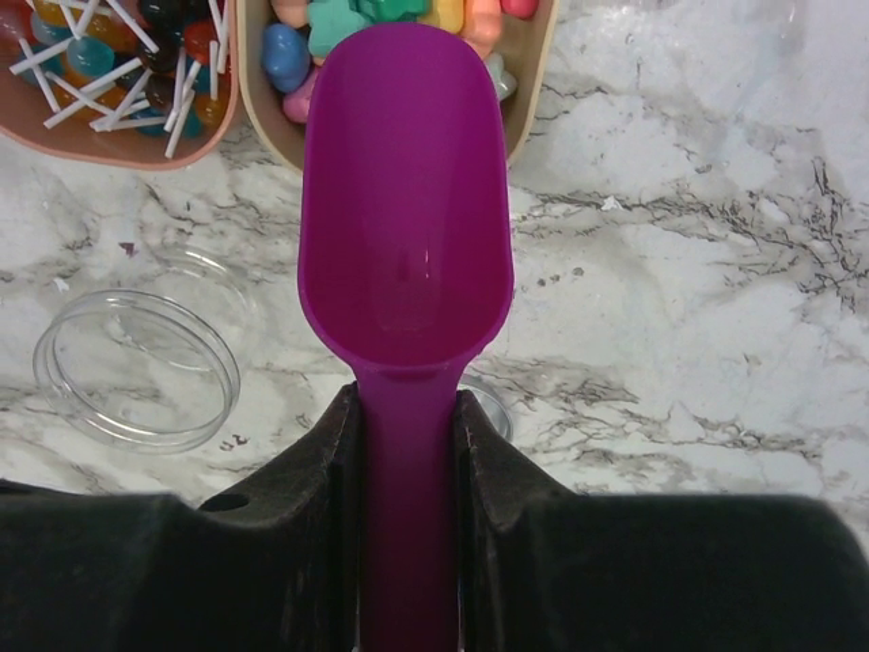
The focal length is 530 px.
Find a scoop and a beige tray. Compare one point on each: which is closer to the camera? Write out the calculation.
Scoop: at (405, 264), depth ~ 15.5 cm
Beige tray: at (523, 44), depth ~ 19.7 cm
Depths: 15.5 < 19.7
Closer to the camera: scoop
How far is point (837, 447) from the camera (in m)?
0.35
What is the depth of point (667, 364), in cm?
30.7
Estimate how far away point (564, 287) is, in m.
0.28
